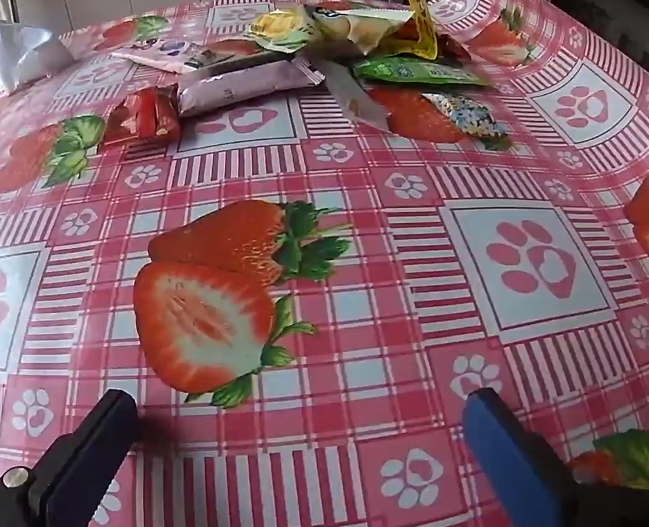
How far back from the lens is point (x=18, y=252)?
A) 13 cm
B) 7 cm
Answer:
A
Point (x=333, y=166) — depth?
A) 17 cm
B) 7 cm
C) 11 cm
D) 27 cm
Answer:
A
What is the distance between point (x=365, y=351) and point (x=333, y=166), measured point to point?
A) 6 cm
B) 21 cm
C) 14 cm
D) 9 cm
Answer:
D
